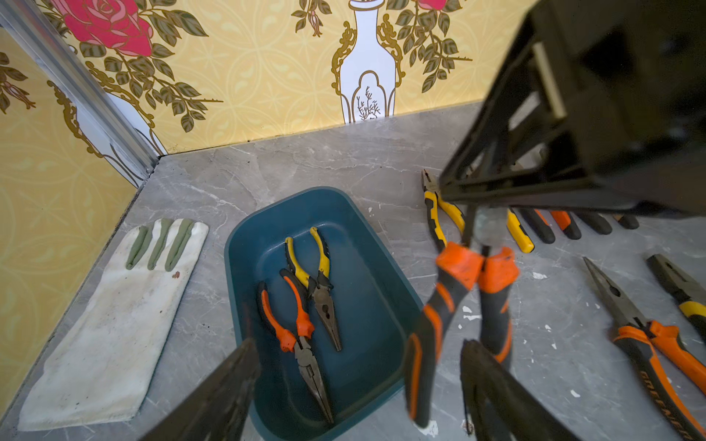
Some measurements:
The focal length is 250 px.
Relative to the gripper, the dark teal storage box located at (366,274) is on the right.
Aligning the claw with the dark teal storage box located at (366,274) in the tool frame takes 1.5 centimetres to the right and 12.4 centimetres down.
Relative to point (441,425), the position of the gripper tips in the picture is higher.
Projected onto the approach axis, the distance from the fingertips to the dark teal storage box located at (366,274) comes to 19.1 centimetres.
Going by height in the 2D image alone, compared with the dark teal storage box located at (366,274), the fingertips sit lower.
